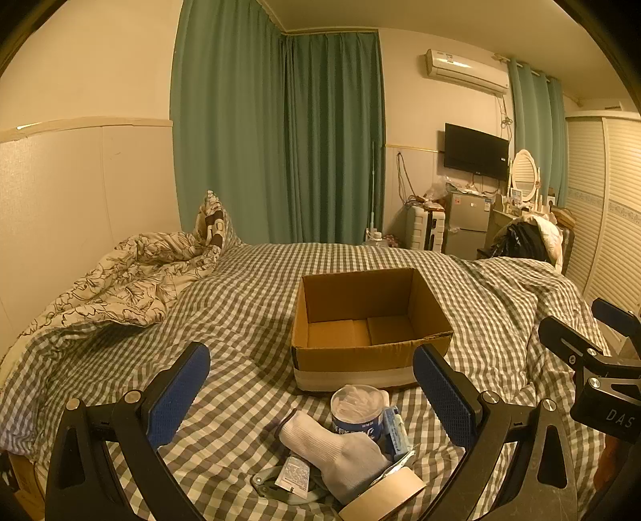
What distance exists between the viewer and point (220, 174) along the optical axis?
1.108 metres

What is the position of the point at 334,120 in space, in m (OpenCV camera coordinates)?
(0.223, -1.444, 1.977)

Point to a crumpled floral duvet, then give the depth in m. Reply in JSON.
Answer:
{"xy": [119, 281], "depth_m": 0.505}

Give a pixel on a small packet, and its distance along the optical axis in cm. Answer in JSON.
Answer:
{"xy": [293, 472], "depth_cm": 17.6}

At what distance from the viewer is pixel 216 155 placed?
1049 mm

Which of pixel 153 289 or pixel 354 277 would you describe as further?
pixel 153 289

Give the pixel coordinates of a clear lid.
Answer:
[356,408]

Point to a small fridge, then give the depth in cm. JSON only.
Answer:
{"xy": [466, 224], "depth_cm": 171.3}

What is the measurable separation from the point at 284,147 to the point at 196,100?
1389 mm

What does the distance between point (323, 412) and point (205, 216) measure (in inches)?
24.48

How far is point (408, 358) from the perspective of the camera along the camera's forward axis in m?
0.286

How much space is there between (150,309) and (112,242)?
0.247 meters

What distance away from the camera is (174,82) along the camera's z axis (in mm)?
612

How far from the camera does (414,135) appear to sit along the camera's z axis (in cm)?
185.5

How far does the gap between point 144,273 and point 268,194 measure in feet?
4.324

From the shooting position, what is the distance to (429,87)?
1.606m

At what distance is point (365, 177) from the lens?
2170 mm

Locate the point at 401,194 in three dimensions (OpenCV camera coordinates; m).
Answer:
(0.842, -0.749, 2.109)

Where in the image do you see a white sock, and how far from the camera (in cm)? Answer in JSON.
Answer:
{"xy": [331, 449], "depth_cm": 19.3}

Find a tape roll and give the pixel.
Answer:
(384, 497)

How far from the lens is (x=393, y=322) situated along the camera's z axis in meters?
0.460

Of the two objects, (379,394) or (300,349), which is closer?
(379,394)

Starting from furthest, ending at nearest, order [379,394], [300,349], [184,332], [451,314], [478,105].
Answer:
[478,105] → [451,314] → [184,332] → [300,349] → [379,394]
